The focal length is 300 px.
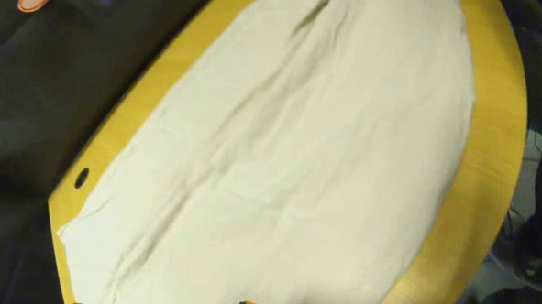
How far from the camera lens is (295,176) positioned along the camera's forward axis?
0.808ft

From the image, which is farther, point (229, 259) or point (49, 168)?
point (49, 168)

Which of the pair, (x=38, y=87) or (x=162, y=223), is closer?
(x=162, y=223)

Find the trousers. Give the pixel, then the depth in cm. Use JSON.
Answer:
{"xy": [269, 200], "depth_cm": 24.3}

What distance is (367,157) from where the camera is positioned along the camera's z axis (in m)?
0.221

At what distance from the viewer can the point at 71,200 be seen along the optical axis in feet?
1.568

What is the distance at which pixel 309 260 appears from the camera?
7.66 inches

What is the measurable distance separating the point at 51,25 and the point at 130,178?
1.441ft

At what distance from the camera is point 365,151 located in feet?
0.741

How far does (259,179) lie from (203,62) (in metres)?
0.325

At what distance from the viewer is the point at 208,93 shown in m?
0.413

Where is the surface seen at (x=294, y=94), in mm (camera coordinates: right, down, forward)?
(28, -67, 306)

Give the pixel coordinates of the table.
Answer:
(489, 162)

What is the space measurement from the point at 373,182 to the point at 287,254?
0.282 ft

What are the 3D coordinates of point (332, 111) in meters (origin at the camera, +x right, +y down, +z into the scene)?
(0.059, -0.043, 0.269)

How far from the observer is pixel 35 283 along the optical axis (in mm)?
483

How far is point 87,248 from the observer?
334 mm

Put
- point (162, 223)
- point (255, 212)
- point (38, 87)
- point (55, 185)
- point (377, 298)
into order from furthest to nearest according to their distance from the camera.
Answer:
1. point (55, 185)
2. point (38, 87)
3. point (162, 223)
4. point (255, 212)
5. point (377, 298)

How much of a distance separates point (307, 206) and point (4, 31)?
2.112ft
